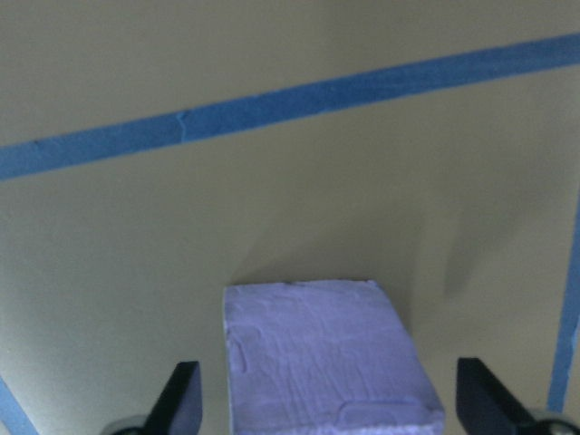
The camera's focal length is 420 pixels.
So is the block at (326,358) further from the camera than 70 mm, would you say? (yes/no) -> Yes
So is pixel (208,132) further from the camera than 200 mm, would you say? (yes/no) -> No
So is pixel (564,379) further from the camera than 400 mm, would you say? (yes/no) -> No
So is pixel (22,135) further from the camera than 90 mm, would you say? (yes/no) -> Yes
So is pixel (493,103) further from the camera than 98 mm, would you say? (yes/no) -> Yes
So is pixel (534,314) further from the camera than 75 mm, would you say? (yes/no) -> Yes
